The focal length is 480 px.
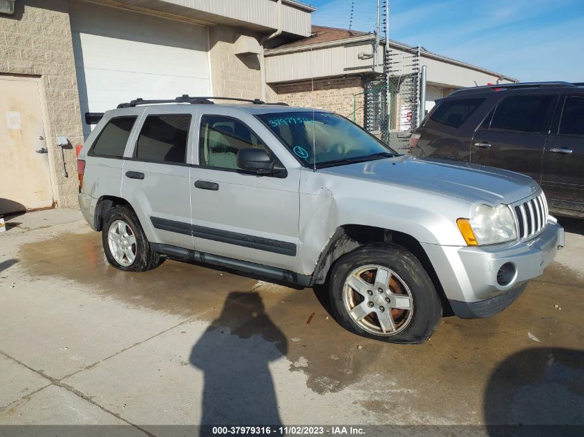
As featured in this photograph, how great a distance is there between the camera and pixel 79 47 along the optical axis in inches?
380

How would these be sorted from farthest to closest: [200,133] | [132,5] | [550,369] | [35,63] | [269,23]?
[269,23]
[132,5]
[35,63]
[200,133]
[550,369]

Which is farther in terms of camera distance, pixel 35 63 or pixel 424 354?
pixel 35 63

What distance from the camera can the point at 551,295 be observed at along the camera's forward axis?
458cm

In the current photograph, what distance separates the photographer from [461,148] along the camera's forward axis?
22.1 feet

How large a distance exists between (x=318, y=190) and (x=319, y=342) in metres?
1.19

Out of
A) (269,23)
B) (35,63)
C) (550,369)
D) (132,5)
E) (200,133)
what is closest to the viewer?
(550,369)

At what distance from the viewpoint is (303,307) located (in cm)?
443

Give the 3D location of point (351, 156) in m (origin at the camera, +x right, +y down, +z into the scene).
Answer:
(0.53, -0.56, 4.33)

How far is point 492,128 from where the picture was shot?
660 centimetres

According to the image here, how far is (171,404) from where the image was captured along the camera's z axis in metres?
3.01

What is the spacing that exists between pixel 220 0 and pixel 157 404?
1031cm

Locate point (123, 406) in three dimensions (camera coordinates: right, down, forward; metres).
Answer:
(-1.05, 1.17, 3.00)

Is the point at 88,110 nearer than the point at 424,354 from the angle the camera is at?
No

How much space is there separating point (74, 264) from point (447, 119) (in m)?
5.46

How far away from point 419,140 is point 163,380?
210 inches

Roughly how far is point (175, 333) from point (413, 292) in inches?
76.6

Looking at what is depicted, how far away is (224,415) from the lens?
2881mm

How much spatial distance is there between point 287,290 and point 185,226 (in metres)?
1.19

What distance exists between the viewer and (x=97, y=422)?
113 inches

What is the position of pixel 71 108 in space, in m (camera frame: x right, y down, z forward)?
(-4.24, -2.11, 9.26)

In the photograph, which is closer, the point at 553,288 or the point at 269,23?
the point at 553,288

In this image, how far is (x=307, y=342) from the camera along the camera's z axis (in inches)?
148
